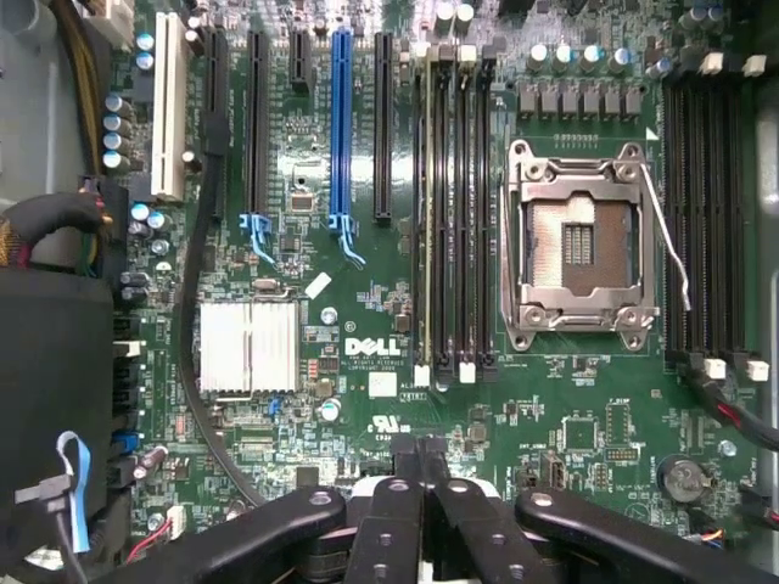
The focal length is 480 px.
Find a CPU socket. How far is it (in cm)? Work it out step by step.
Pixel: (578, 237)
Endpoints: (578, 160), (580, 332)
Span in pixels = √((580 - 578)² + (332 - 160)²) = 172 px
Real span ≈ 8.3 cm
Depth = focal length × real span / span in pixels = 480 × 8.3 / 172 = 23.2 cm
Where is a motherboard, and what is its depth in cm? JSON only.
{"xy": [366, 353], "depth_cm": 23.2}
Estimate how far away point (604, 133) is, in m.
0.237
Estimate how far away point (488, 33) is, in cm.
23.8
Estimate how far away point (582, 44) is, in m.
0.238
